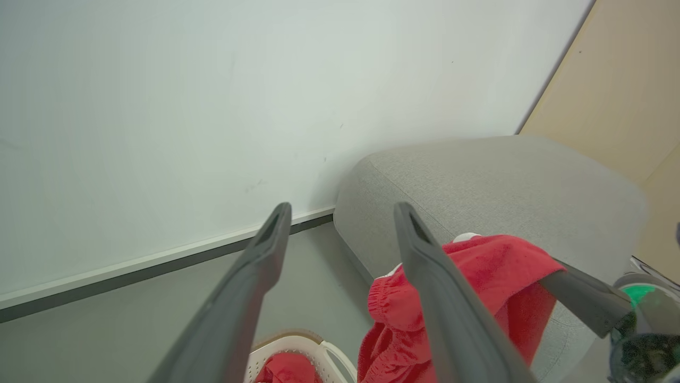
[request] What depth would a depth sensor at the camera report for pixel <428, 97>?
Options: 380 millimeters | 819 millimeters | 1765 millimeters | 3803 millimeters
[reply] 819 millimeters
[request] Along the viewing direction, how far away is pixel <245, 141>?
Options: 555 millimeters | 263 millimeters
[reply] 555 millimeters
[request] Tell me which of pixel <266, 94> and pixel <424, 257> is more distant from the lens.
Options: pixel <266, 94> | pixel <424, 257>
[reply] pixel <266, 94>
